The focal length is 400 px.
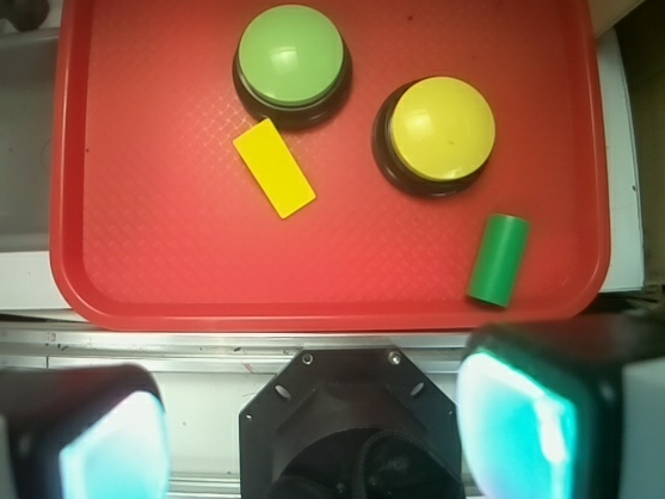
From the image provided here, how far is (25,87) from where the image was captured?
0.283 m

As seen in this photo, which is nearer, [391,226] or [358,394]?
[358,394]

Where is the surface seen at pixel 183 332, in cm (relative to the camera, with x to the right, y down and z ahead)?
(-10.5, 5.9, 27.3)

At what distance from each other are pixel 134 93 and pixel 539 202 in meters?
0.316

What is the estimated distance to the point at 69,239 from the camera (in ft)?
0.882

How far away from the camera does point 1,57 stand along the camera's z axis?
11.10 inches

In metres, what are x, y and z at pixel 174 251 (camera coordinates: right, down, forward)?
(-0.114, 0.001, 0.280)

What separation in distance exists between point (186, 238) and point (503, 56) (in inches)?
10.93

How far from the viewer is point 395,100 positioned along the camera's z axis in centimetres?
26.5

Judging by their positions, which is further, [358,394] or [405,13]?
[405,13]

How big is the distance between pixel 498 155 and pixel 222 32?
228 millimetres

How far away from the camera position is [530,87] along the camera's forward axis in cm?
30.1

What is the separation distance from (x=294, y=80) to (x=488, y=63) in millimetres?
155

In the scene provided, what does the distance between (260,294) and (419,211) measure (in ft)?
0.428

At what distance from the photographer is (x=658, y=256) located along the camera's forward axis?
29.9 centimetres

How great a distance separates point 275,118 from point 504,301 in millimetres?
205

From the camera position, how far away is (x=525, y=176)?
0.979 ft

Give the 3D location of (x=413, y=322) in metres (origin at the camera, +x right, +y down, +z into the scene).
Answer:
(0.057, 0.051, 0.278)

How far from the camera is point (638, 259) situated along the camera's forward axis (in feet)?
1.003

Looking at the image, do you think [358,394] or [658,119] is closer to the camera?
[358,394]

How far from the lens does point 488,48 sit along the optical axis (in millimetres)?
299
